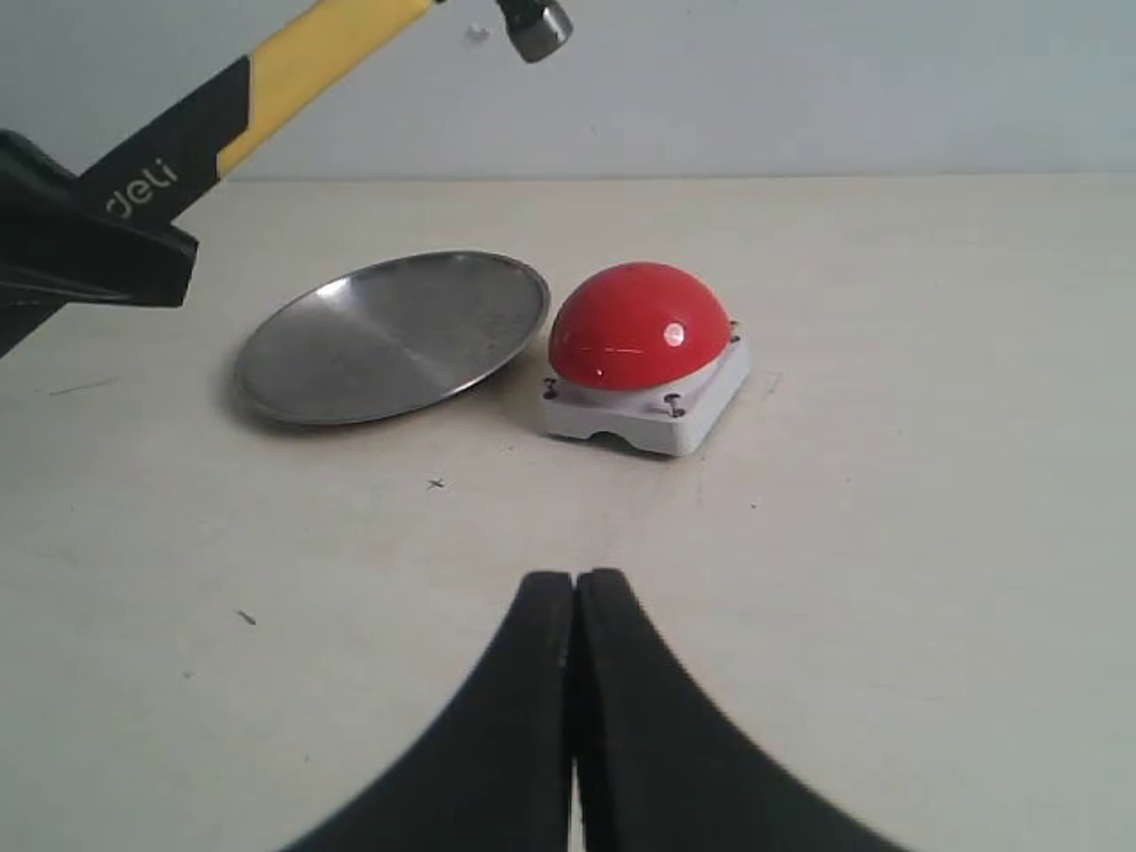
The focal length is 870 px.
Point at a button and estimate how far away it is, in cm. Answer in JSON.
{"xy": [638, 329], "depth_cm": 41.5}
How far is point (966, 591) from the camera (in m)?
0.333
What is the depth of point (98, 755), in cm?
34.2
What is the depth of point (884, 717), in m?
0.297
